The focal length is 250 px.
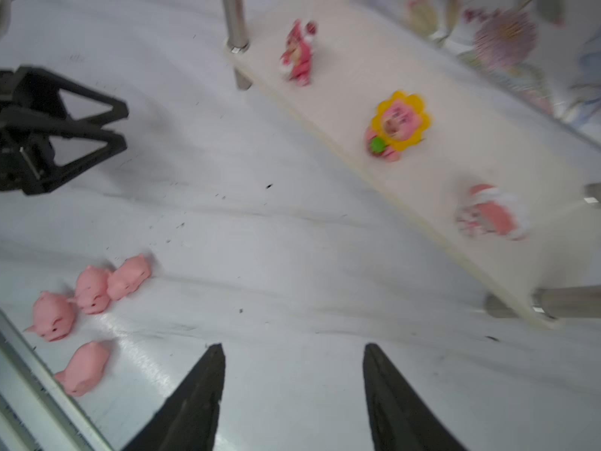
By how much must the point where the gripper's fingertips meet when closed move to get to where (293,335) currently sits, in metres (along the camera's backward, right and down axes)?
(-0.202, -0.005, 0.072)

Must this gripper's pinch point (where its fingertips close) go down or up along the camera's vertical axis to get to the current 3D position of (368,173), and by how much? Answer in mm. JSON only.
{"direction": "up", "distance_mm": 103}

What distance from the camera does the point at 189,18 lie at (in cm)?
41.6

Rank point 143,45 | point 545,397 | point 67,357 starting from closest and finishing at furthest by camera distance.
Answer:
point 67,357 → point 545,397 → point 143,45

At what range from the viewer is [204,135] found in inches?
14.06

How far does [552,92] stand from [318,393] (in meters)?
0.601

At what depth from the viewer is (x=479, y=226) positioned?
0.265 m

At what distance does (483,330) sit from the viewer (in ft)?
1.059

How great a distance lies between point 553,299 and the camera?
0.839ft

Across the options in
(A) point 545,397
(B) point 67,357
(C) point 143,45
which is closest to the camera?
(B) point 67,357

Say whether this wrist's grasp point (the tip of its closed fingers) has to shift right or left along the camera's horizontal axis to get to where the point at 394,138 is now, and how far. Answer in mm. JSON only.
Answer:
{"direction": "right", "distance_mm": 104}

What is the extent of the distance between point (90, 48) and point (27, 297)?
0.357 meters

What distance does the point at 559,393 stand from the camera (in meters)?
0.312

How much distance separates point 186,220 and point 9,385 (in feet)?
0.764

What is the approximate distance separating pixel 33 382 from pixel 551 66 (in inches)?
32.55

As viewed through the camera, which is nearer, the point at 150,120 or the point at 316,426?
the point at 316,426

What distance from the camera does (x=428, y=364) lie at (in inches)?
12.05

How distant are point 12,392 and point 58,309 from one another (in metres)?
0.090

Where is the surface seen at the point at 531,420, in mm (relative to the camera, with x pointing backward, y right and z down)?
(-302, 257, 203)

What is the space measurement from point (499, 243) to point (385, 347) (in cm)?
16.5

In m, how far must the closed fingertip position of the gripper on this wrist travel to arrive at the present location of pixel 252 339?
0.217

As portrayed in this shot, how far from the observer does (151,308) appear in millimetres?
291

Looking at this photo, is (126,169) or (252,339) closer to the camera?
(252,339)

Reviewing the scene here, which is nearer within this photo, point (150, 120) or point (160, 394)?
point (160, 394)

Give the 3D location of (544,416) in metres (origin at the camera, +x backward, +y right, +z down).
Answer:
(-0.304, 0.274, 0.200)

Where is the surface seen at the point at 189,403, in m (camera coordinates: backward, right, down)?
(-0.067, -0.029, 0.043)

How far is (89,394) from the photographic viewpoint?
0.263 meters
